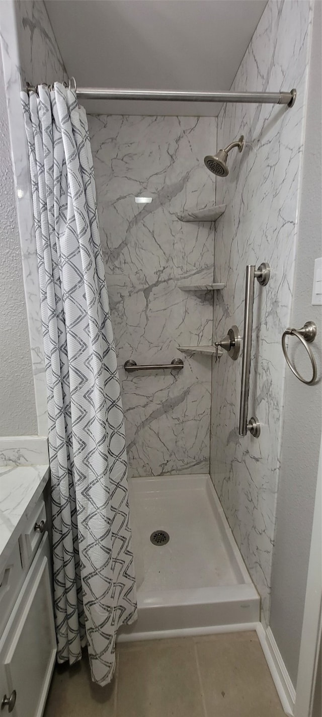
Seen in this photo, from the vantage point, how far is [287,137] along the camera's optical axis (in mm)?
978

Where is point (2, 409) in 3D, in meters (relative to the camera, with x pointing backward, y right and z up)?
(-1.09, -0.54, -0.17)

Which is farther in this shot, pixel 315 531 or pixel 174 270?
pixel 174 270

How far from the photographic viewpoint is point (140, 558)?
5.39 ft

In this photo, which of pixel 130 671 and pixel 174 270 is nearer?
pixel 130 671

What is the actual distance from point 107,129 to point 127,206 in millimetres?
422

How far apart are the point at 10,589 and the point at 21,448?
409mm

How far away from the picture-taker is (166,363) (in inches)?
81.8

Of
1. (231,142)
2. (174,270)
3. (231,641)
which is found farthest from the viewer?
(174,270)

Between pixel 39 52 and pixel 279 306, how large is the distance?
1.21 m

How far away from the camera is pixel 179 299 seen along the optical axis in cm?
201

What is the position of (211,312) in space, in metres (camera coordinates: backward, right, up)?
(-2.04, 0.32, 0.29)

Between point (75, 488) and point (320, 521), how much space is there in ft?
2.44

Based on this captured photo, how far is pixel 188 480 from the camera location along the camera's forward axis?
220 centimetres

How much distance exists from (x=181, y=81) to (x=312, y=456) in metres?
1.82

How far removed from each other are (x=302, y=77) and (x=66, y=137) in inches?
27.0

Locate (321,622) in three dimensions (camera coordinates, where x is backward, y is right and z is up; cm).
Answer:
(-82, 42, -68)

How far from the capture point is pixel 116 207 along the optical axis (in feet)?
6.17

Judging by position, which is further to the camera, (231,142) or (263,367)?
(231,142)

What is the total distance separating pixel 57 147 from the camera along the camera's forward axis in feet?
3.03

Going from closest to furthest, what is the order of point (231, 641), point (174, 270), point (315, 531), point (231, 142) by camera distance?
point (315, 531), point (231, 641), point (231, 142), point (174, 270)

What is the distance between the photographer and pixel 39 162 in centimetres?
93

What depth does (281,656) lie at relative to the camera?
44.6 inches
